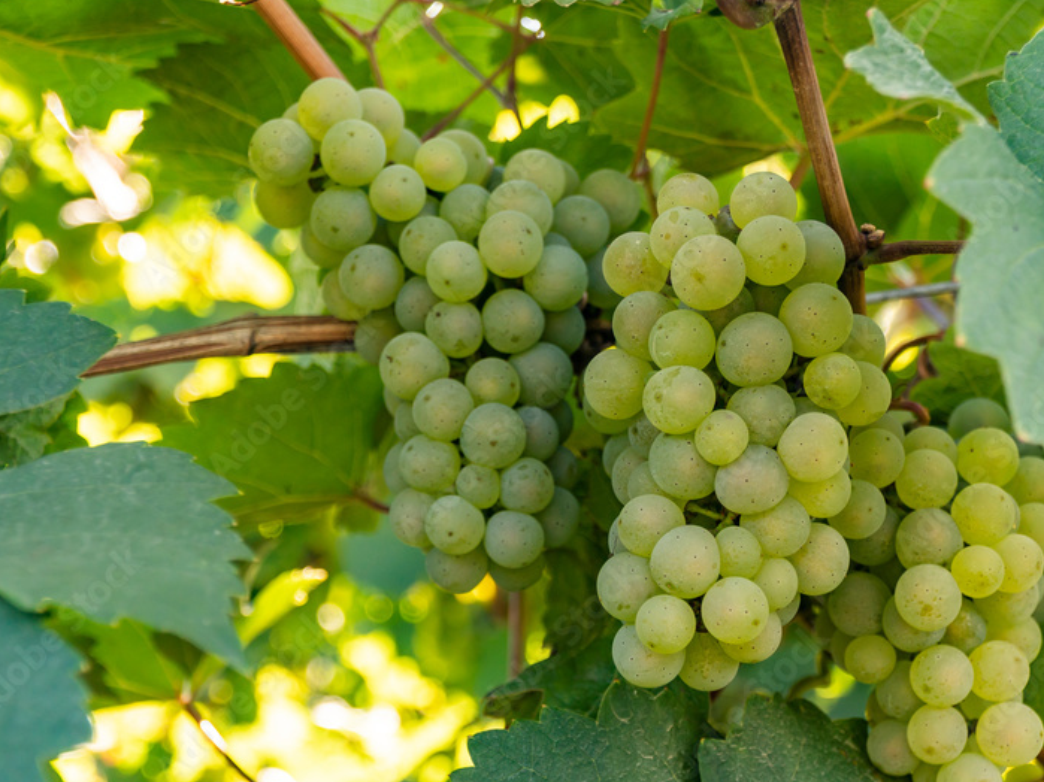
Question: If you measured the bunch of green grapes at (728, 429) with a tape, what would you get along its longest side? [centimetres]
Answer: 10.3 cm

Question: Any idea how wide the thin brown twig at (230, 341) is? [centimetres]
Answer: 0.9 cm

Question: Set the gripper width for the bunch of green grapes at (728, 429): how wide is it? [centimetres]
Answer: 5.9 cm

